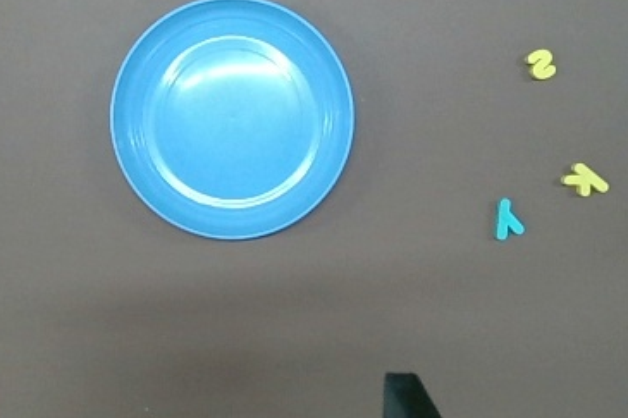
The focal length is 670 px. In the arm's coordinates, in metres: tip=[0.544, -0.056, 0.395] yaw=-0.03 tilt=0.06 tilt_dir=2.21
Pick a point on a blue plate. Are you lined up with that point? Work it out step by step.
Blue plate: at (234, 117)
Going straight down, the gripper lands at: (238, 193)
Gap right in the image ≈ -0.002 m
Gap up in the image ≈ 0.063 m
Image right, in the arm's axes = (cos(yaw), sin(yaw)) = (cos(-0.03), sin(-0.03)) = (1.000, -0.030)
Image up, in the arm's axes = (-sin(yaw), cos(yaw)) = (0.030, 1.000)
Move = gap right * image right + gap up * image up = -0.002 * (1.000, -0.030) + 0.063 * (0.030, 1.000) = (0.000, 0.063) m
Goal = tip + move = (0.544, -0.056) + (0.000, 0.063) = (0.544, 0.007) m
Length of the move = sqrt(0.000^2 + 0.063^2) = 0.063 m
Lined up (within 0.02 m)? 0.063 >= 0.02, so no
